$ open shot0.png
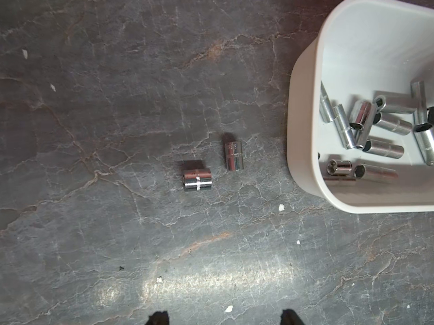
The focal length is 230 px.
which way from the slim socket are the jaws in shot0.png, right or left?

left

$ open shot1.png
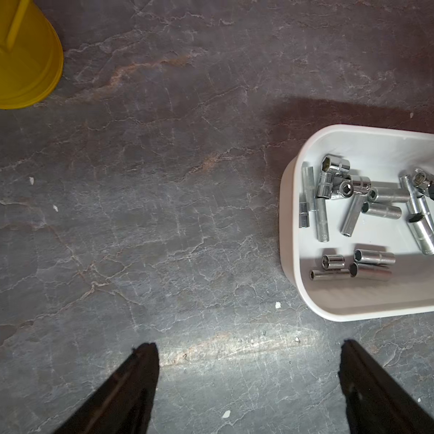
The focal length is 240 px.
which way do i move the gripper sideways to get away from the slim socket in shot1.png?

left

